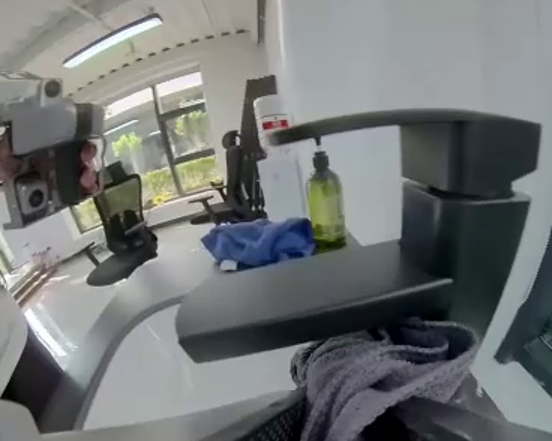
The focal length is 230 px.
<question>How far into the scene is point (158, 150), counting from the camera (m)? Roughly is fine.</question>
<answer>About 4.30 m.</answer>
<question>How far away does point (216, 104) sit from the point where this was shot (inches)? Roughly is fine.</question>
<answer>The camera is 144 in from point (216, 104).</answer>
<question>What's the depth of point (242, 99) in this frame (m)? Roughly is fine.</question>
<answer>It's roughly 3.58 m from the lens.</answer>
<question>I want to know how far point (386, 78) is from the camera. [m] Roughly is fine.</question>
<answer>About 0.37 m from the camera.</answer>
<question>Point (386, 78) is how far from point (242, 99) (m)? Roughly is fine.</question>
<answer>The distance is about 3.67 m.</answer>
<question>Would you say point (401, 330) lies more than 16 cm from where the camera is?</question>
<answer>nope</answer>
